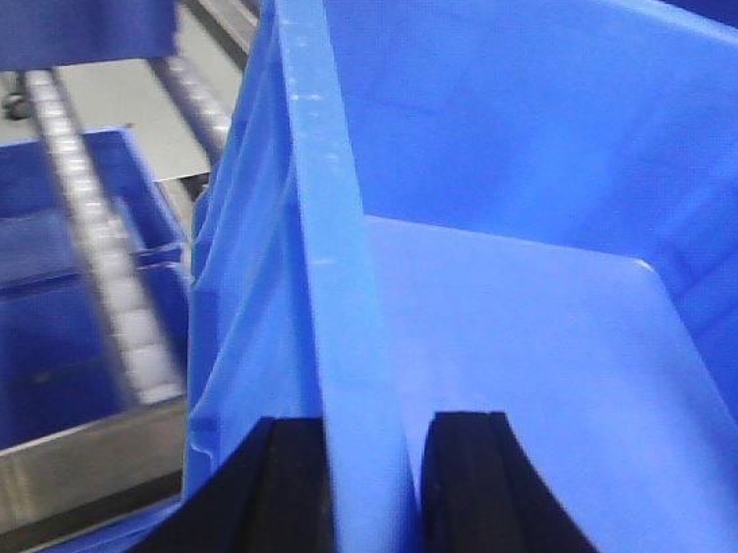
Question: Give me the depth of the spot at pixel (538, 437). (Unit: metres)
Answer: Approx. 0.340 m.

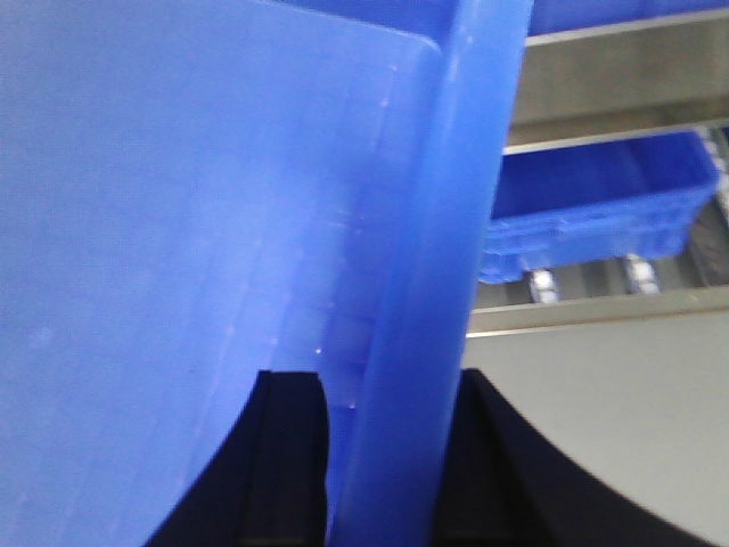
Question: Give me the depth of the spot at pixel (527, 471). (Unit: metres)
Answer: Approx. 0.076 m.

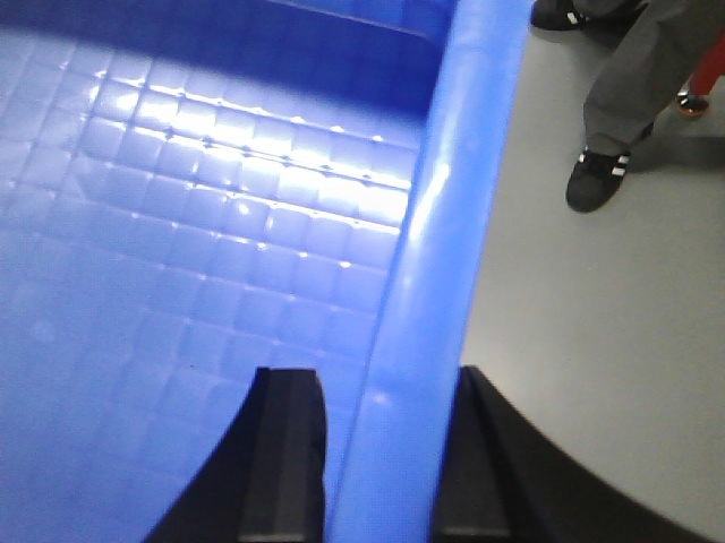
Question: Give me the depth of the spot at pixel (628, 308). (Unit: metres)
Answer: Approx. 1.143 m.

